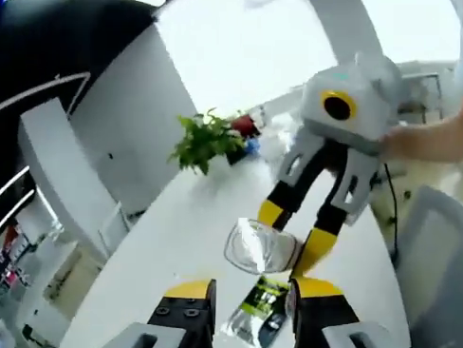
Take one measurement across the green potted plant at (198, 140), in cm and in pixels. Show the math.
Physical size ≈ 34.5 cm
Edges: (173, 159), (227, 120)
Size in pixels = √((227 - 173)² + (159 - 120)²) = 67 px
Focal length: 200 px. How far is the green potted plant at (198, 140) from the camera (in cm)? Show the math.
Depth = focal length × physical size / size in pixels = 200 × 34.5 / 67 = 103.0 cm
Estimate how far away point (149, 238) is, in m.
0.860
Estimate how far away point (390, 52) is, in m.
1.461
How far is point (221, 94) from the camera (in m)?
2.134
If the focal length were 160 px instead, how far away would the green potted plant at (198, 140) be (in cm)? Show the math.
Depth = focal length × physical size / size in pixels = 160 × 34.5 / 67 = 82.4 cm
